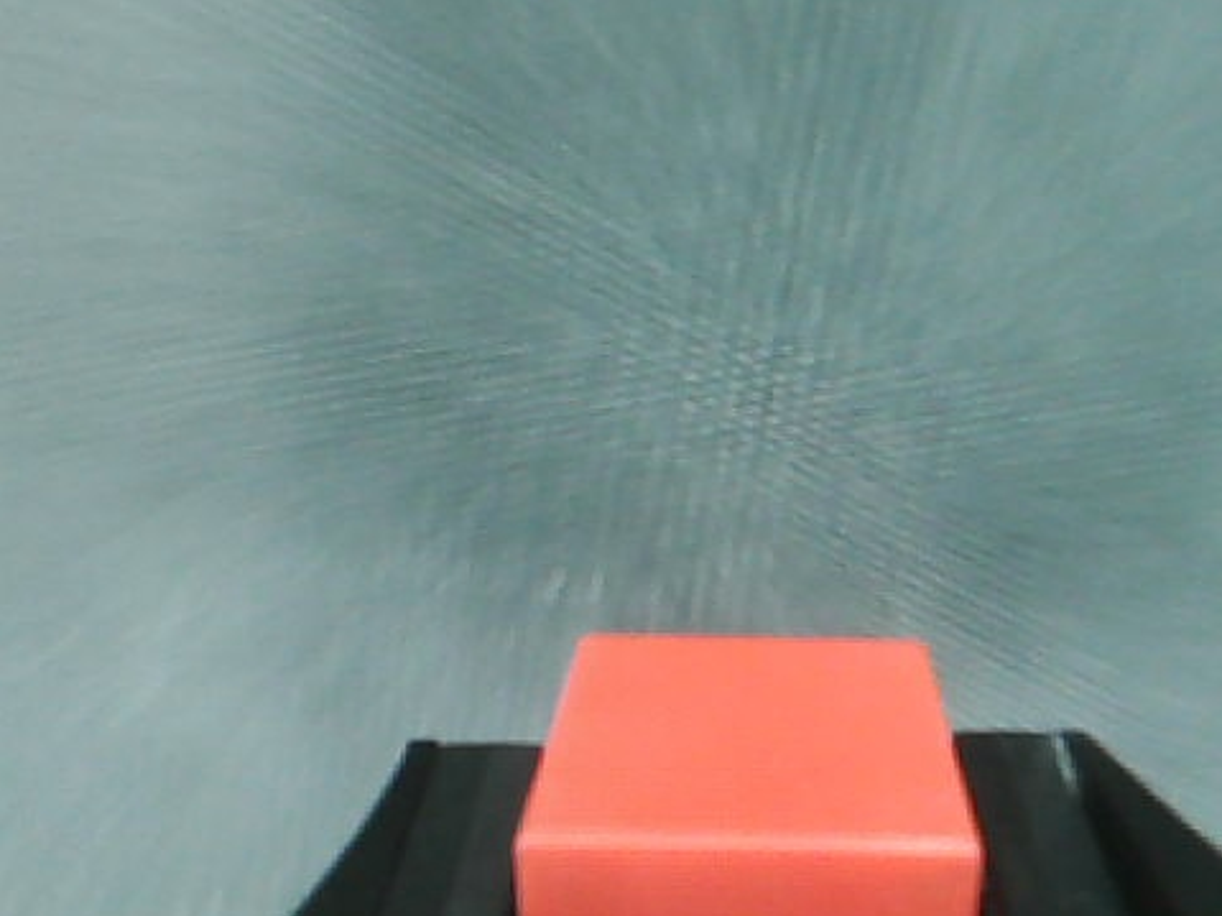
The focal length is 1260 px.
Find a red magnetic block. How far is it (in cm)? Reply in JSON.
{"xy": [751, 843], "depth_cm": 8.7}
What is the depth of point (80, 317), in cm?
13.1
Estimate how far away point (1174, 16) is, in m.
0.12
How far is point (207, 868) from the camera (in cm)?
15.0
